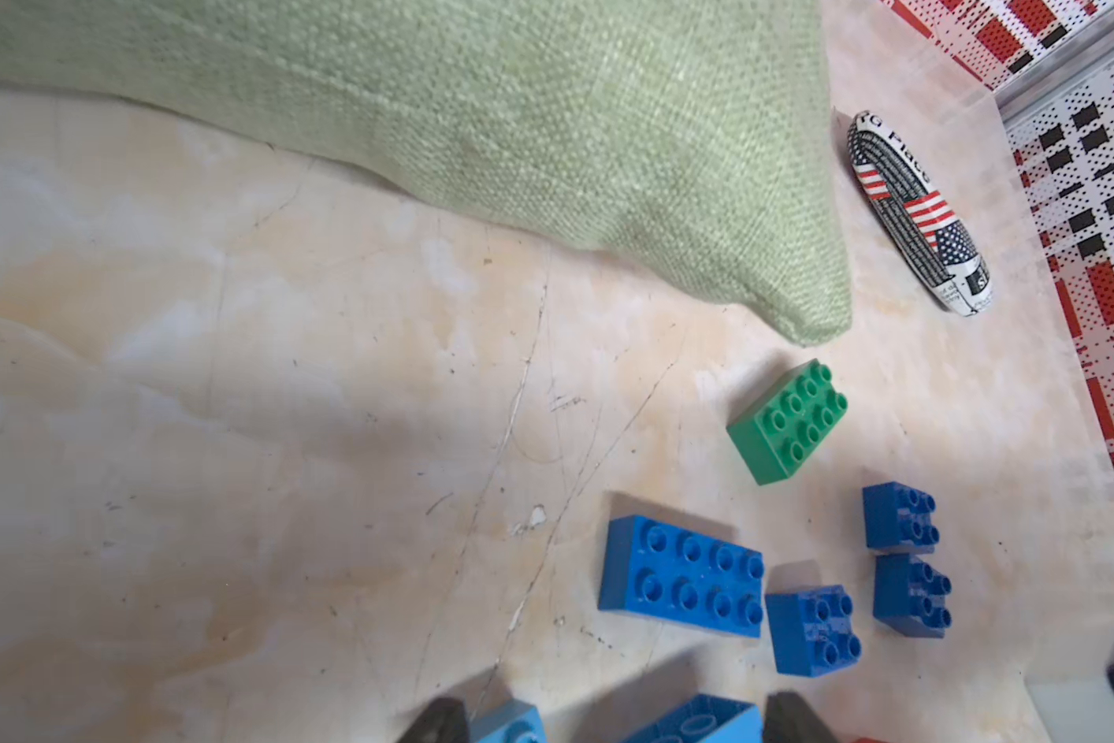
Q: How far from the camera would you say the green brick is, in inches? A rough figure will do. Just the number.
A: 10
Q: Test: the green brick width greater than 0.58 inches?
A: yep
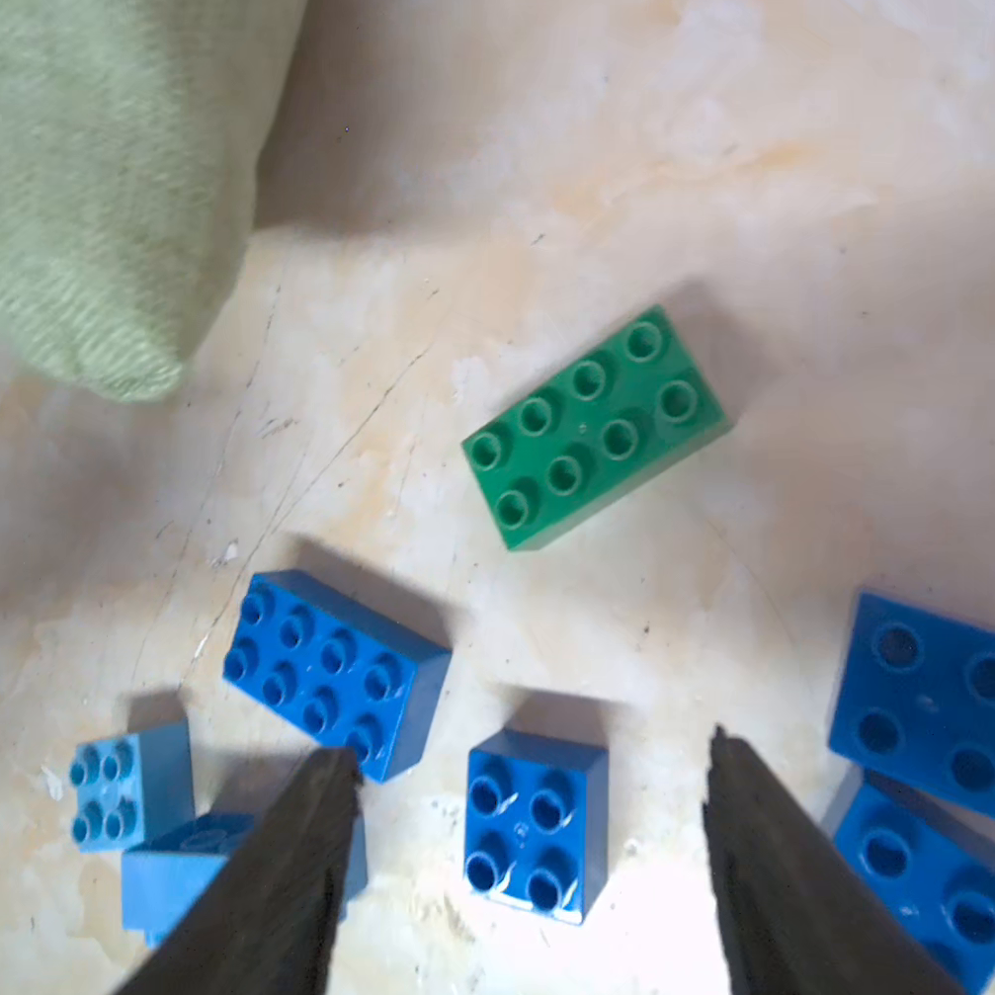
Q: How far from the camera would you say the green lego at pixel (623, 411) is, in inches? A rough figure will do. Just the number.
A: 6
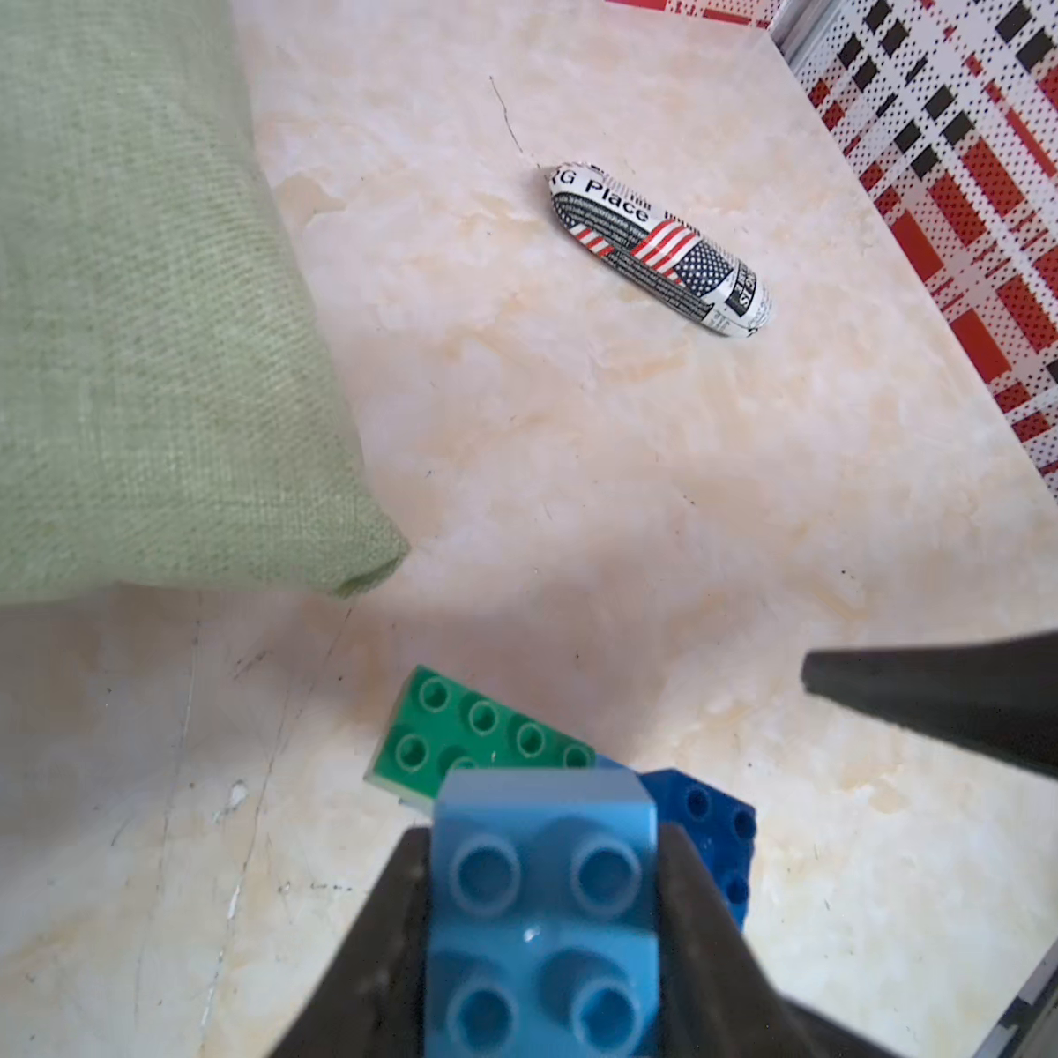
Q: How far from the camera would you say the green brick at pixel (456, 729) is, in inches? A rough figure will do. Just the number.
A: 7
